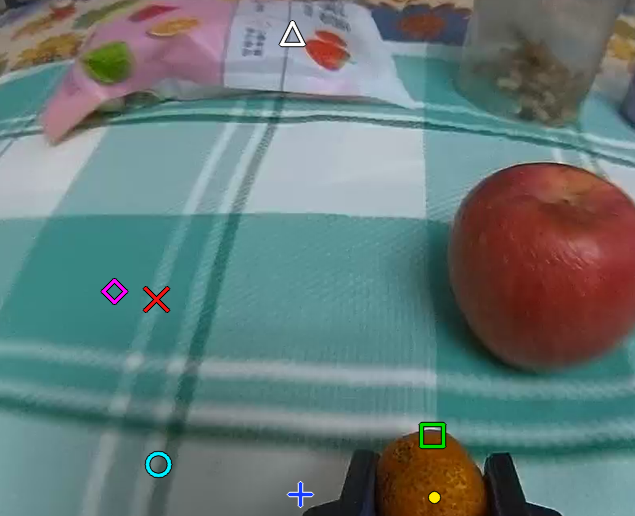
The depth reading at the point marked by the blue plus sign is 12.6 cm.
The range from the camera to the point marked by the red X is 18.0 cm.
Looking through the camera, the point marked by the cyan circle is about 13.4 cm away.
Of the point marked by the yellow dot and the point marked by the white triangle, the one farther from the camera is the point marked by the white triangle.
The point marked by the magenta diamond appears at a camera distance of 18.4 cm.
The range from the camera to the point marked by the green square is 11.0 cm.
